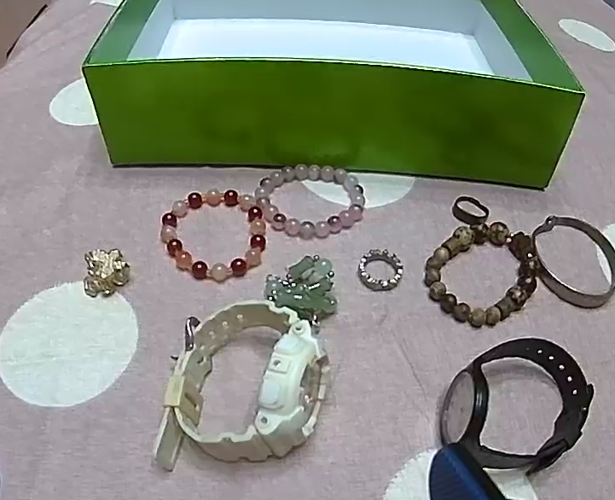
Question: Along the viewing direction, how far away is point 187,479, in cm? Just the number.
Answer: 19.1

Question: Estimate the real-world distance between point 203,95 and point 257,113. (Unit: cm) Just the number.
Answer: 3.0

Question: Estimate the distance between the camera and point 257,113. (Unit: cm) Just the number.
Answer: 27.7

Question: Where along the depth axis is point 605,247, counting from the camera, in cm? Just the number.
Answer: 28.6

Question: please estimate depth for point 258,179
(Unit: cm) Just the number.
Answer: 30.3

Question: what depth is point 203,95 at
(Unit: cm) Just the number.
Answer: 26.8

Question: Tell me how far into the scene point 549,364 sits, measured from the camera. (Unit: cm) Just the number.
Answer: 22.5

Question: Roughly how far is point 549,364 from point 258,179 in the actual scene, in cm? Just the number.
Answer: 18.8

